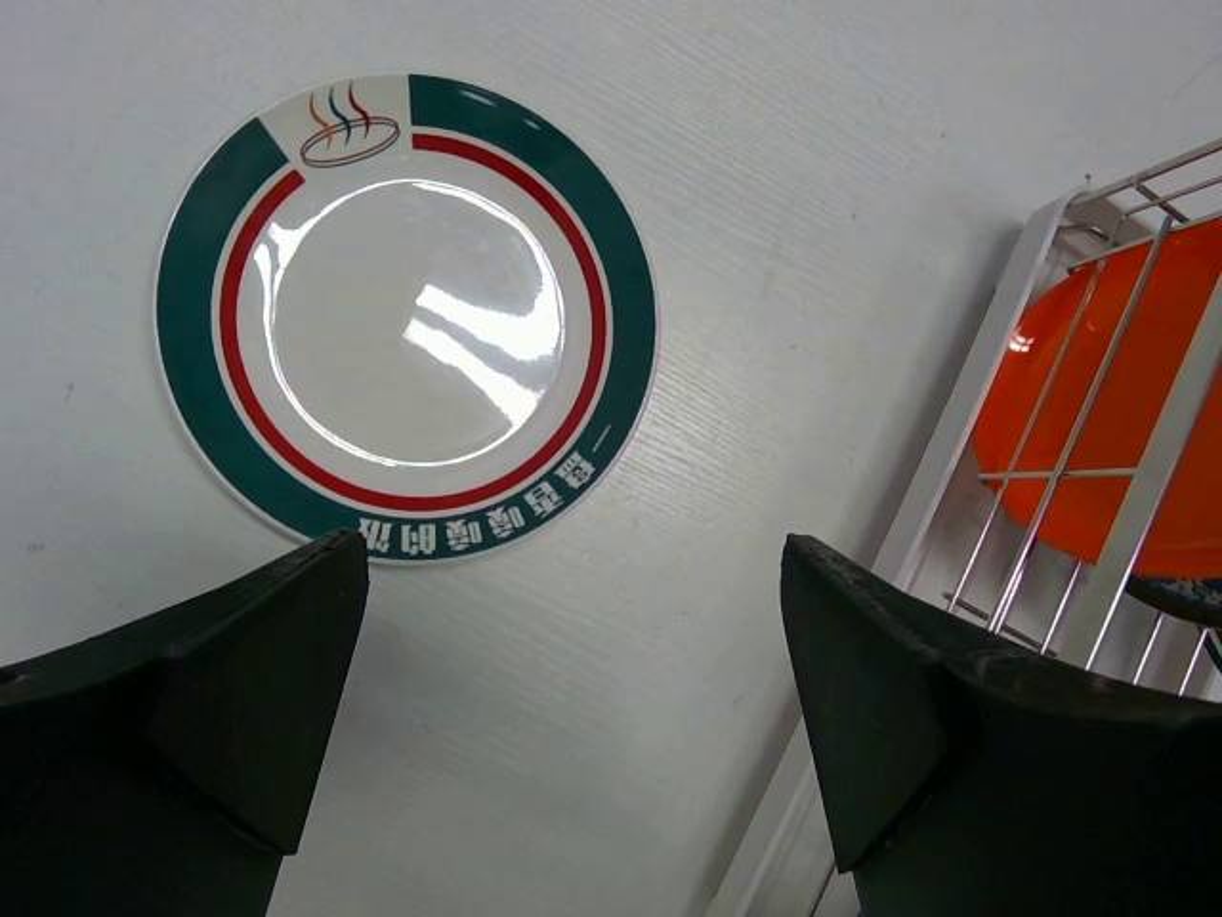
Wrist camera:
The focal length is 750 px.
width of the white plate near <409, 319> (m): 0.202
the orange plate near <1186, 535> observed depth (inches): 10.3
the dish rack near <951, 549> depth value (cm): 36.5
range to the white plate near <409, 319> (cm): 31.5
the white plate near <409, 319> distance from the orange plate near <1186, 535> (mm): 305
